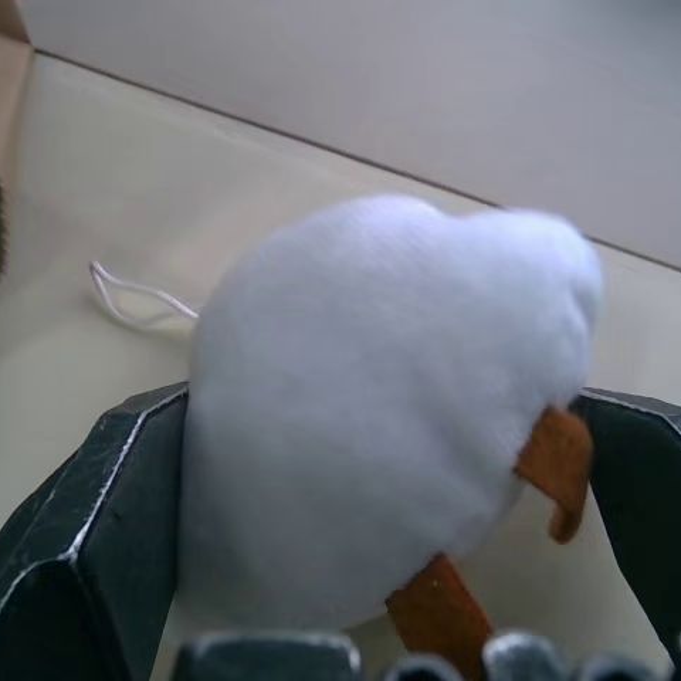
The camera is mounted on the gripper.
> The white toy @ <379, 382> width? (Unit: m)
About 0.051 m, judging by the image.
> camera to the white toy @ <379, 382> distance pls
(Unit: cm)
7.8 cm.
